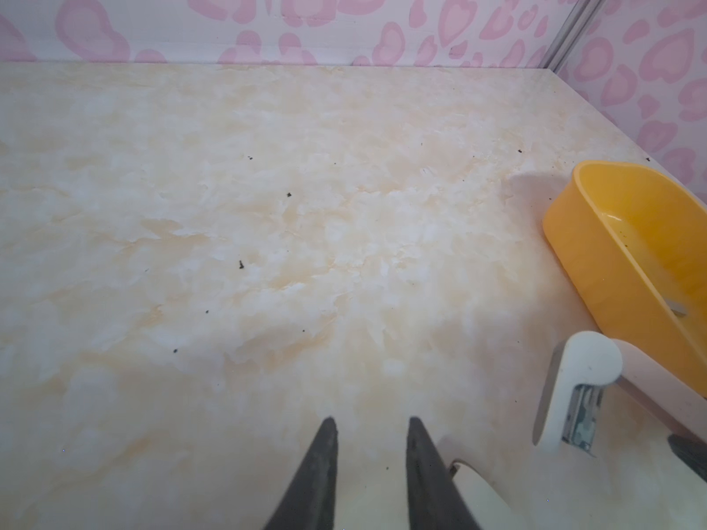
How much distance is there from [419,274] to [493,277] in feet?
0.254

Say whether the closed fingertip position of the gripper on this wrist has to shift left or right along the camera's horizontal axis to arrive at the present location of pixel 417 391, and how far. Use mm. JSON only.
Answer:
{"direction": "right", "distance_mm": 42}

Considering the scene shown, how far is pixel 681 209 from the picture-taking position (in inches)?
11.99

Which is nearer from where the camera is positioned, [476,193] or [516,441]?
[516,441]

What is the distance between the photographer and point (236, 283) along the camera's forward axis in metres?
0.227

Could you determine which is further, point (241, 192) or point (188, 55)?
point (188, 55)

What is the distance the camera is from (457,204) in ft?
1.054

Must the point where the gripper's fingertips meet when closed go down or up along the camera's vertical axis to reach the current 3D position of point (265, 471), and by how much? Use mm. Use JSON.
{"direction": "down", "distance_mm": 59}

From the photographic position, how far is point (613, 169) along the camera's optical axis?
1.005 feet

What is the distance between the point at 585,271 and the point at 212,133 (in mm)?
386

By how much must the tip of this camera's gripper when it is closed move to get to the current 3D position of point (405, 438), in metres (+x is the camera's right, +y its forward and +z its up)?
(0.030, 0.098, -0.055)

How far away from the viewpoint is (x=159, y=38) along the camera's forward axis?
361 millimetres

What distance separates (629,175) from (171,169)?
0.472 meters

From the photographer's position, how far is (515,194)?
35.1cm

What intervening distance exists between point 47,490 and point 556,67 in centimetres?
90.9

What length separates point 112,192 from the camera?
24.9cm

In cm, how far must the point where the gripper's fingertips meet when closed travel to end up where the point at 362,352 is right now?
12.3

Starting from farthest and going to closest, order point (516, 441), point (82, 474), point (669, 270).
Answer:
point (669, 270) → point (516, 441) → point (82, 474)

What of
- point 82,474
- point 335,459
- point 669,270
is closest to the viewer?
point 335,459

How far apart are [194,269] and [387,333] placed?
0.497 ft

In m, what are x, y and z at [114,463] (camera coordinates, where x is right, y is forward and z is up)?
(-0.125, 0.163, -0.097)

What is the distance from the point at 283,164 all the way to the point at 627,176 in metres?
0.378

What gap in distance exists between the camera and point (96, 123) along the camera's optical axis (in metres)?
0.284

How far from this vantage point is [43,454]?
16.0 centimetres

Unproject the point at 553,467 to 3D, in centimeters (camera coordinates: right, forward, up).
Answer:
(13.9, 19.8, -13.1)

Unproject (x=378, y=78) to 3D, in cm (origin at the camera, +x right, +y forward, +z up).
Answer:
(3.7, 43.0, 25.4)

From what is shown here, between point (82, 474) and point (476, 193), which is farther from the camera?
point (476, 193)
